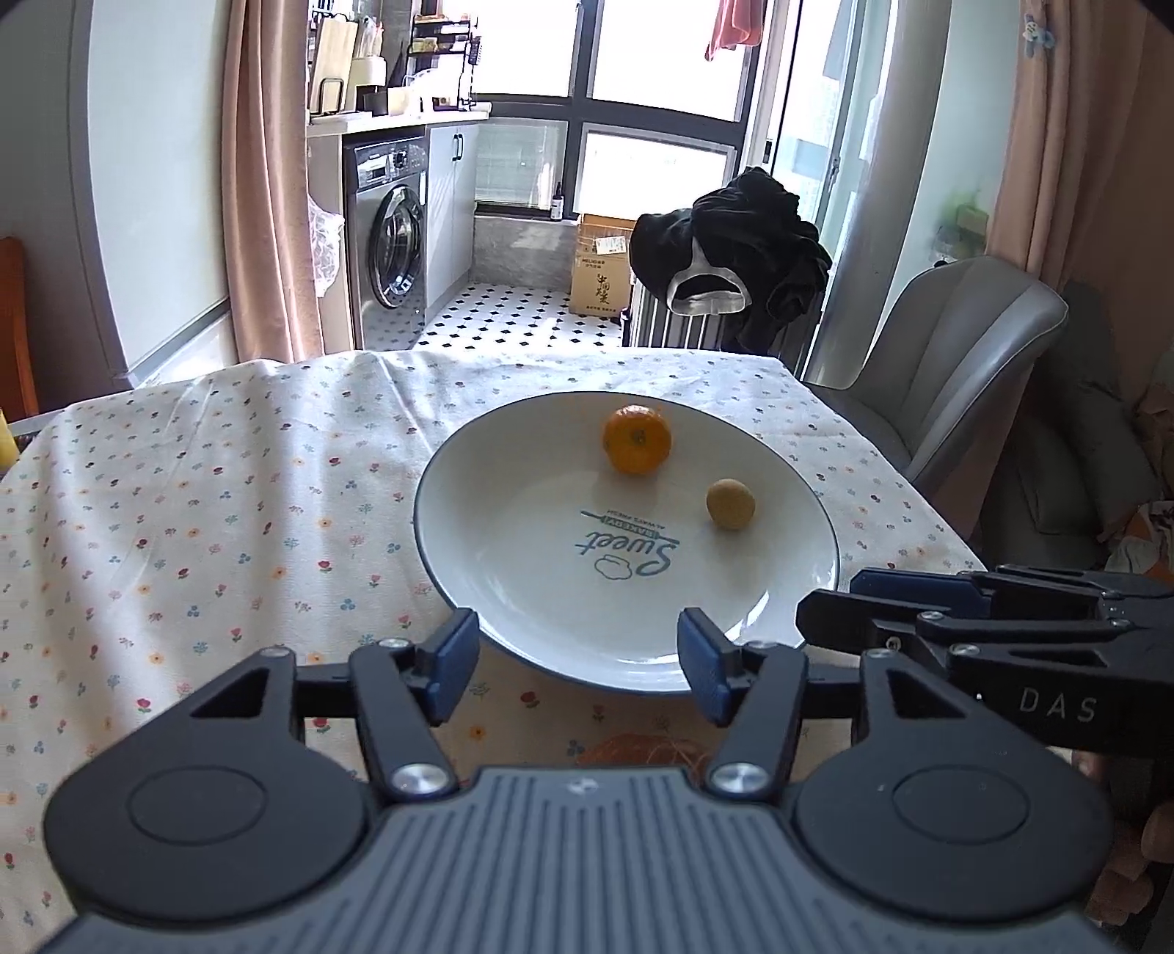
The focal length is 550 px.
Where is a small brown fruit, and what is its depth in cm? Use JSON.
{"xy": [731, 503], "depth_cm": 29.2}
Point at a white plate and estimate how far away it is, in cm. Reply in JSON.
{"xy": [514, 588], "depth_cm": 25.2}
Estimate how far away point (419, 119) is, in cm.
150.8
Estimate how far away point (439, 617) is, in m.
0.237
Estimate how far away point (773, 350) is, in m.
1.226
